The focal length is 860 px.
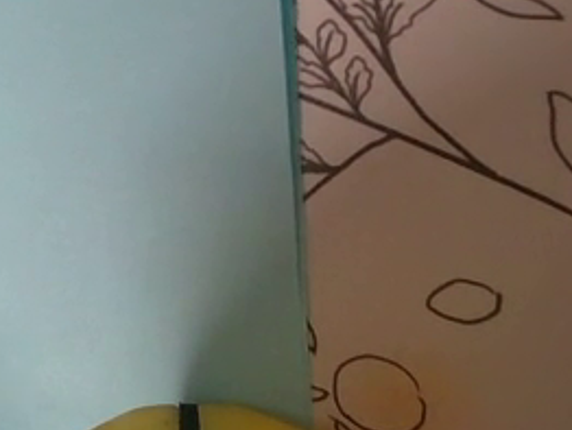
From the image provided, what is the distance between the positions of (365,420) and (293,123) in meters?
0.030

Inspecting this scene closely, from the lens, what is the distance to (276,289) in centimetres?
8.5

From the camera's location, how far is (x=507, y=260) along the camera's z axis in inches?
2.97

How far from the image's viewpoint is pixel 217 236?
0.282ft

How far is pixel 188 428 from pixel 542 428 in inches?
1.27

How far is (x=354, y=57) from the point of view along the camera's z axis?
7.4cm

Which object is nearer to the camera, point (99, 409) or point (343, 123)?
point (343, 123)

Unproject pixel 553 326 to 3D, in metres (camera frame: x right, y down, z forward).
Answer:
(0.022, 0.009, 0.076)

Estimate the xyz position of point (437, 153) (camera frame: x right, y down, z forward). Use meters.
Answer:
(0.013, -0.005, 0.074)

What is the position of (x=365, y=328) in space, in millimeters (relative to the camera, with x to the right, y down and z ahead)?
(7, 10, 83)

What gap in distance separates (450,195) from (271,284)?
0.067ft

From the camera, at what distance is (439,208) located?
0.249 feet

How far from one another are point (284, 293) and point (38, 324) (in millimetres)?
33

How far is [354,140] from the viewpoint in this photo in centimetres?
7.7

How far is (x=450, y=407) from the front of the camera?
0.271 ft

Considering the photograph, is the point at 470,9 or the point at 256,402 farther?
the point at 256,402

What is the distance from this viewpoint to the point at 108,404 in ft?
0.326

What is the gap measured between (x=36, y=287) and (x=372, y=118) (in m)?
0.046

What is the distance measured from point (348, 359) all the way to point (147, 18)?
1.50 inches

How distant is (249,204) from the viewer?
0.083 m
